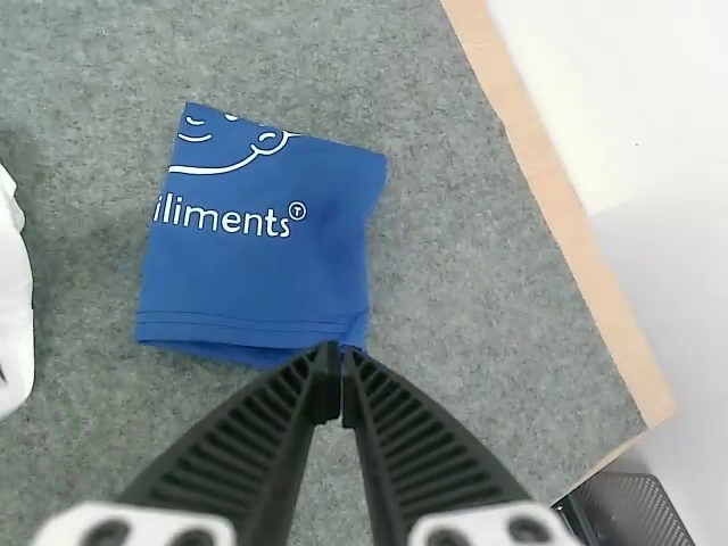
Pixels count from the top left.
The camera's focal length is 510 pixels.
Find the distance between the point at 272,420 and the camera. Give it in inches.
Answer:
4.0 in
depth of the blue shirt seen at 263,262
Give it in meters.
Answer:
0.313 m
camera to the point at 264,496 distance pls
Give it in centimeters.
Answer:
8.4 cm
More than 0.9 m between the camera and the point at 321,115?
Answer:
No
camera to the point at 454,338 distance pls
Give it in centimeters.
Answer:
37.7 cm
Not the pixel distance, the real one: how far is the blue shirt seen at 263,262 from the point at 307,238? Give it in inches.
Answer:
1.3 in
